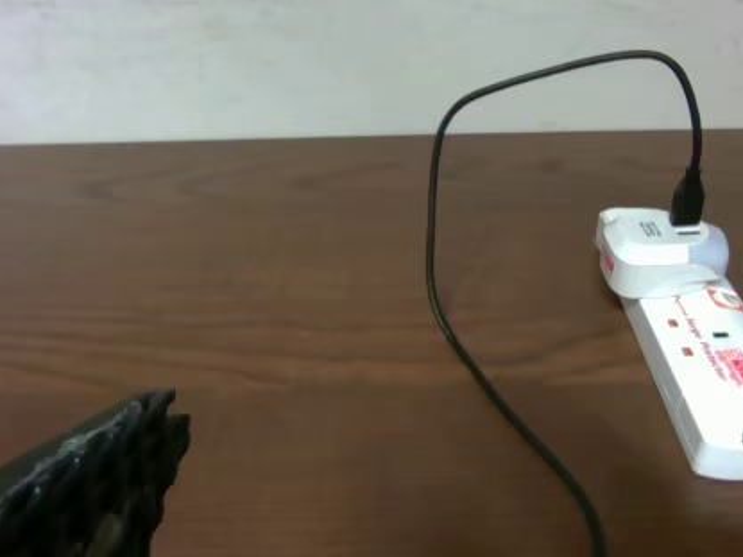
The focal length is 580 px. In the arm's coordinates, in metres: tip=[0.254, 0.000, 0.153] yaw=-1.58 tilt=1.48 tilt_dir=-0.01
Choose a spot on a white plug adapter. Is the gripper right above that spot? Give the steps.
White plug adapter: at (713, 359)
Going straight down, the gripper lands: below the image
Offset right in the image ≈ 0.128 m
Offset up in the image ≈ 0.158 m
Image right, in the arm's axes = (cos(yaw), sin(yaw)) = (cos(-1.58), sin(-1.58)) = (-0.009, -1.000)
Image up, in the arm's axes = (-sin(yaw), cos(yaw)) = (1.000, -0.009)
Move = offset right * image right + offset up * image up = 0.128 * (-0.009, -1.000) + 0.158 * (1.000, -0.009) = (0.157, -0.129) m
New position = tip + move = (0.254, 0.000) + (0.157, -0.129) = (0.411, -0.129) m
Length of the move = sqrt(0.157^2 + (-0.129)^2) = 0.203 m
Lined up (within 0.02 m)? 0.203 >= 0.02, so no
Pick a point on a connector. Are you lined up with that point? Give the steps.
Connector: at (690, 190)
Going straight down, the gripper lands: below the image
Offset right in the image ≈ 0.135 m
Offset up in the image ≈ 0.240 m
Image right, in the arm's axes = (cos(yaw), sin(yaw)) = (cos(-1.58), sin(-1.58)) = (-0.009, -1.000)
Image up, in the arm's axes = (-sin(yaw), cos(yaw)) = (1.000, -0.009)
Move = offset right * image right + offset up * image up = 0.135 * (-0.009, -1.000) + 0.240 * (1.000, -0.009) = (0.239, -0.137) m
New position = tip + move = (0.254, 0.000) + (0.239, -0.137) = (0.493, -0.137) m
Length of the move = sqrt(0.239^2 + (-0.137)^2) = 0.275 m
Lined up (within 0.02 m)? 0.275 >= 0.02, so no
